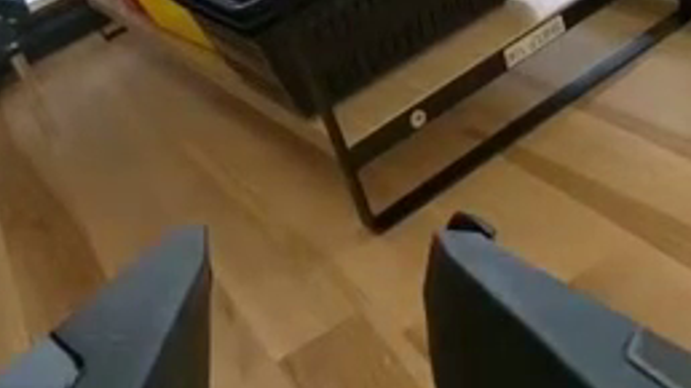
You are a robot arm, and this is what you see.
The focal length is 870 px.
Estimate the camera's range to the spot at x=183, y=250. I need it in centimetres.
9.4 cm

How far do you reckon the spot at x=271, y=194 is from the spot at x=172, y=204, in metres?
0.059 m

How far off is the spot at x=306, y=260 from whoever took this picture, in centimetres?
38.2 cm

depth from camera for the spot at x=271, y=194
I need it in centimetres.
43.2 cm

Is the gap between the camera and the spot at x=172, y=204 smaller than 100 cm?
yes

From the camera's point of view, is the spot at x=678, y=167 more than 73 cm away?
no

